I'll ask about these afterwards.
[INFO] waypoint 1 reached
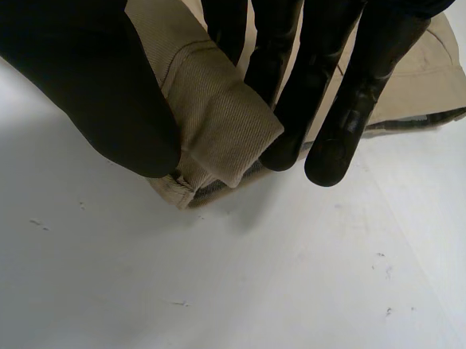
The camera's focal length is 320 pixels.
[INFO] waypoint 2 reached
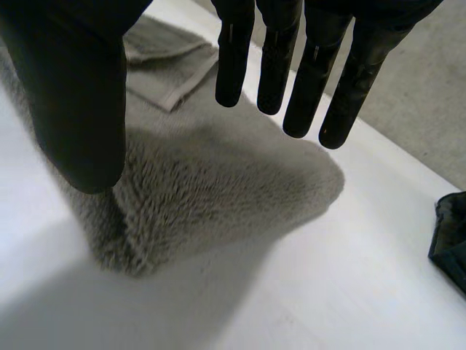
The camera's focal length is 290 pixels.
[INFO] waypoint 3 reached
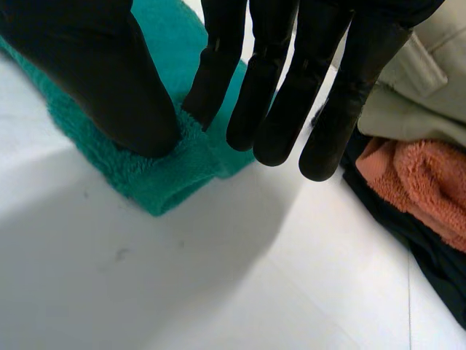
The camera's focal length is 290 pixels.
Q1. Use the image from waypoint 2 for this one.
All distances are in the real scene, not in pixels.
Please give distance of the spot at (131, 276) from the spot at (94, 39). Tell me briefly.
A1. Roughly 4.2 inches in a straight line.

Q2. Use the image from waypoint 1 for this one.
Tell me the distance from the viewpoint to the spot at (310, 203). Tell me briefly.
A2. Roughly 7.4 inches from the viewpoint.

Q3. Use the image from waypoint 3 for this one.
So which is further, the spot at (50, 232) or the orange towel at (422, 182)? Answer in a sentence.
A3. It would be the orange towel at (422, 182).

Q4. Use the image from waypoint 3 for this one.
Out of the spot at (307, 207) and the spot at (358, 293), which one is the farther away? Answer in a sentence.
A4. It would be the spot at (307, 207).

